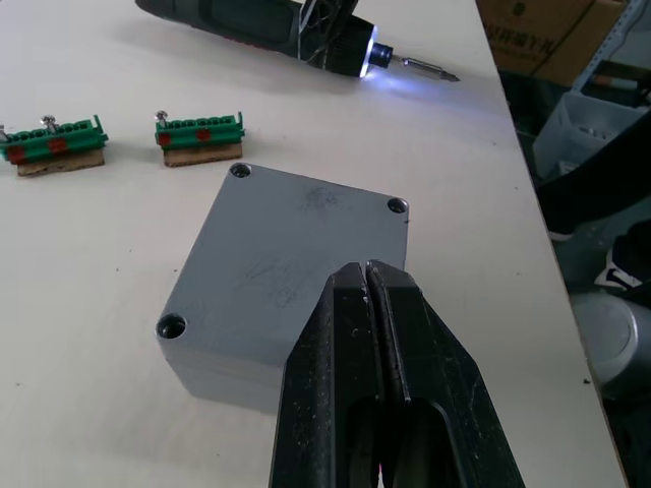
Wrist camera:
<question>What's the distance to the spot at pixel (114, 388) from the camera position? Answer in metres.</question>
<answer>About 0.156 m.</answer>
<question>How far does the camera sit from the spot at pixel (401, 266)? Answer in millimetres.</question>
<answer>About 134 mm.</answer>
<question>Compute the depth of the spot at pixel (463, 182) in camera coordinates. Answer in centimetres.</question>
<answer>About 25.1 cm.</answer>
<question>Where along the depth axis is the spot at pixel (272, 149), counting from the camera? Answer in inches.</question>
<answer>About 9.6 in.</answer>
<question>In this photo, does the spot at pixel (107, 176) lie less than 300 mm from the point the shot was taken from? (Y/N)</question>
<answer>Y.</answer>
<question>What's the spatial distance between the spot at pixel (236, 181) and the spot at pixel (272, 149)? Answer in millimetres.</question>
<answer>About 94 mm.</answer>
